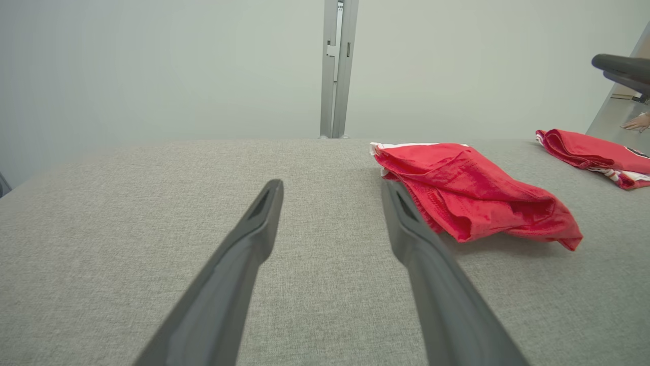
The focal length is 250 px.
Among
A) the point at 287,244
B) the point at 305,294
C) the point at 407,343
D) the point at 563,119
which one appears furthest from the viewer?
the point at 563,119

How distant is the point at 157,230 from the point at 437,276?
26.0cm

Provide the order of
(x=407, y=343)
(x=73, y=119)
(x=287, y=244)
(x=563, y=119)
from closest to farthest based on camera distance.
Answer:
(x=407, y=343)
(x=287, y=244)
(x=73, y=119)
(x=563, y=119)

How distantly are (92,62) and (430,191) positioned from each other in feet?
2.653

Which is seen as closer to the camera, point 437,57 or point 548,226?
point 548,226

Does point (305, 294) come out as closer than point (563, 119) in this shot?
Yes

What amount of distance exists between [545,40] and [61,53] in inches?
50.68

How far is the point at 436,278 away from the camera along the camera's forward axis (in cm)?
7.0

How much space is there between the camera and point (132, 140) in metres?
0.699

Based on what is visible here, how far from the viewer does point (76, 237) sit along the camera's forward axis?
0.229 meters

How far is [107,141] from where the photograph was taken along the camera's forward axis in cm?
68.9

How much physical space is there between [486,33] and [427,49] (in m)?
0.170

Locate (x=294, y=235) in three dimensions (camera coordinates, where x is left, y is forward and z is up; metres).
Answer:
(0.029, 0.240, -0.059)

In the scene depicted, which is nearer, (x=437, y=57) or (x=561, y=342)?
(x=561, y=342)

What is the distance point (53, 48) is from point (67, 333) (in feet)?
2.418

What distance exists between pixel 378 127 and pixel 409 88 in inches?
5.60

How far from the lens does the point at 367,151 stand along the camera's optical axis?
400mm

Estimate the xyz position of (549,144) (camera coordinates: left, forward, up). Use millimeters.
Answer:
(-424, 451, 56)

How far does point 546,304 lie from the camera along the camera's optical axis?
0.194m

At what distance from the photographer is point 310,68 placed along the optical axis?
660 mm

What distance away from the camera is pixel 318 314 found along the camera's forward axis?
181 mm

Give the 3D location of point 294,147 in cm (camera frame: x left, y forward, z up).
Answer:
(5.0, 40.9, 4.5)

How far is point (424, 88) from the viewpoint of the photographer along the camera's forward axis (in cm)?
72.6
